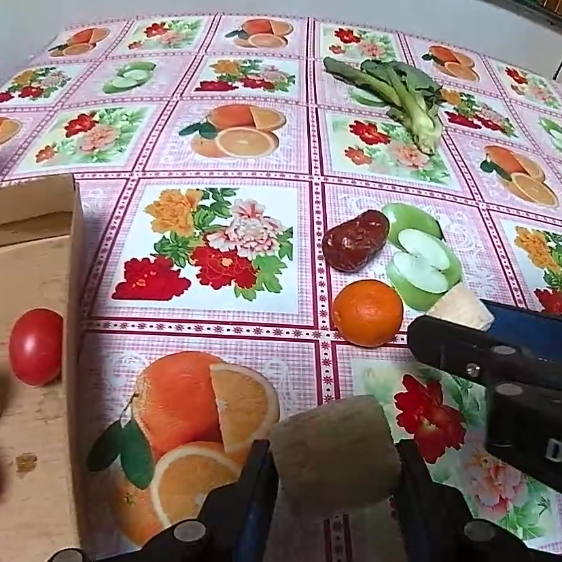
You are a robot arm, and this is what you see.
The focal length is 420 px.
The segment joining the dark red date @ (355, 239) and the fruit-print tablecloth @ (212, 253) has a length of 7.7 cm.
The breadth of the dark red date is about 2.5 cm.
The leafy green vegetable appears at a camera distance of 33.6 cm.
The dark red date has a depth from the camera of 20.8 cm.
